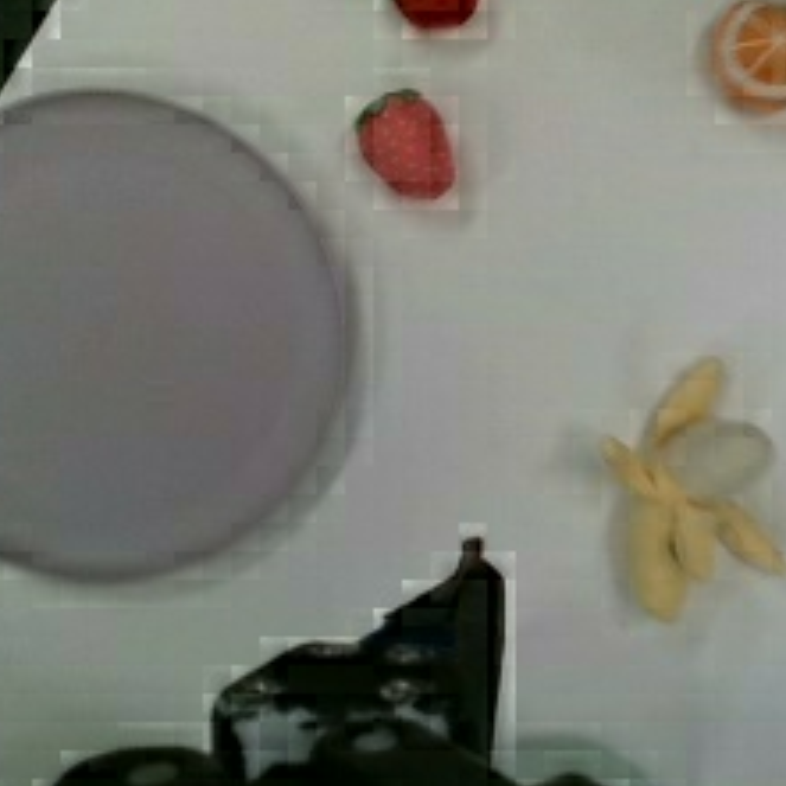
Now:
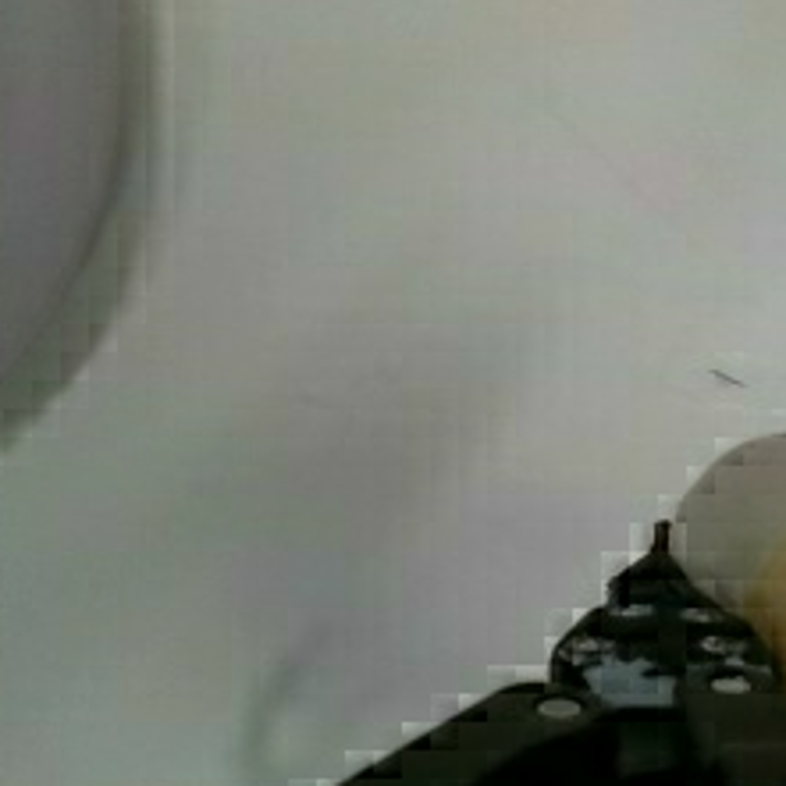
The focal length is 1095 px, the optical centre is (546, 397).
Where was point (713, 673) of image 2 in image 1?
on the gripper
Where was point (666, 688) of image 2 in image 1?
on the gripper
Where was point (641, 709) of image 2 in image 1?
on the gripper
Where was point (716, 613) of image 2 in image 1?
on the gripper
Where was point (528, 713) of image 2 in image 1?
on the gripper
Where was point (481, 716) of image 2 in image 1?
on the gripper
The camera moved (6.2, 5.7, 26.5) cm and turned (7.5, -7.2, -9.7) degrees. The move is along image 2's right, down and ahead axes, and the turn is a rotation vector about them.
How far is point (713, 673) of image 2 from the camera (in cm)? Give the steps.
Match in image 1: it moves with the camera, so can't triangulate
Estimated depth ≈ 11.8 cm
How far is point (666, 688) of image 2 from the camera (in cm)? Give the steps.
Match in image 1: it moves with the camera, so can't triangulate
Estimated depth ≈ 11.4 cm
